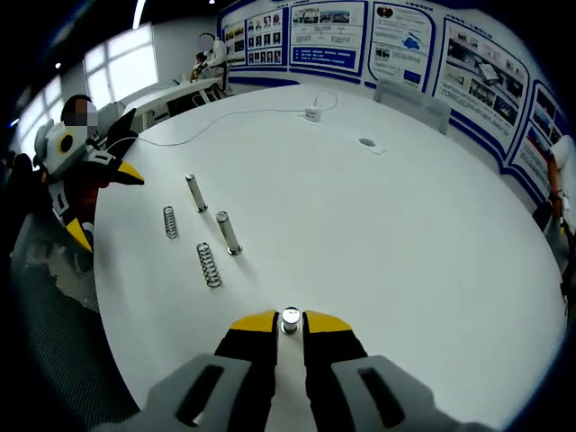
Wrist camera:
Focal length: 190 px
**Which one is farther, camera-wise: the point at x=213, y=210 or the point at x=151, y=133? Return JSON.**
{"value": "point at x=151, y=133"}

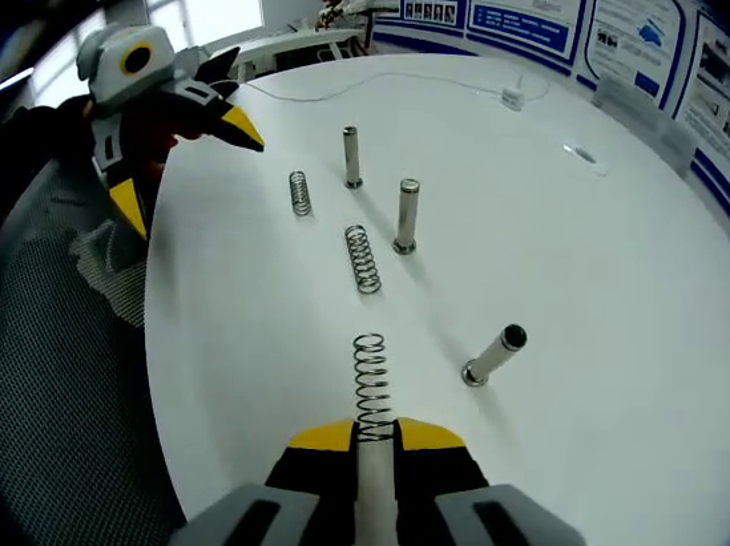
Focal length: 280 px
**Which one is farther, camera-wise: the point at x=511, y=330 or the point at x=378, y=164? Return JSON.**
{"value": "point at x=378, y=164"}

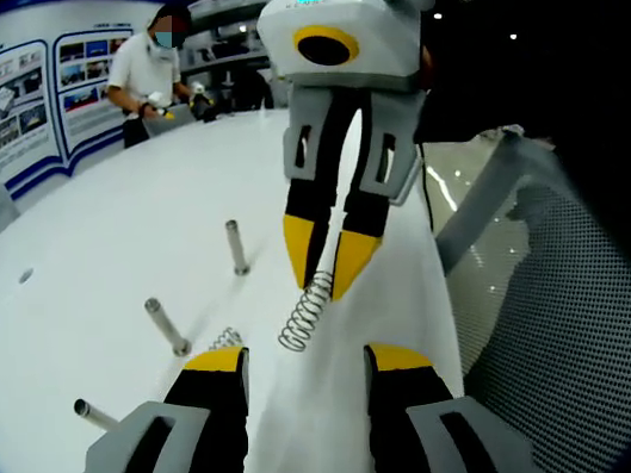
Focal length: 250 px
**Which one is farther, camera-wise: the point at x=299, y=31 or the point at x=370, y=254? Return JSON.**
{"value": "point at x=370, y=254"}

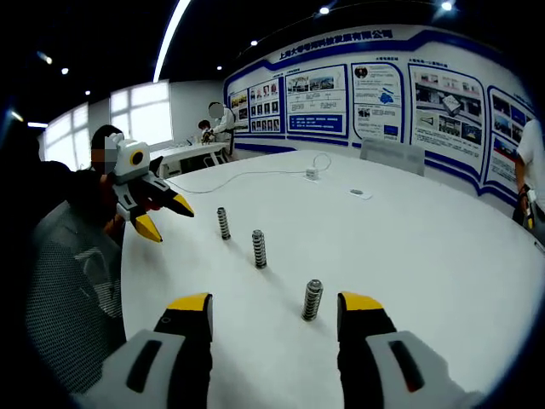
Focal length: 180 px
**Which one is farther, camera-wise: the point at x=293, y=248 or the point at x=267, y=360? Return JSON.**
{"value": "point at x=293, y=248"}

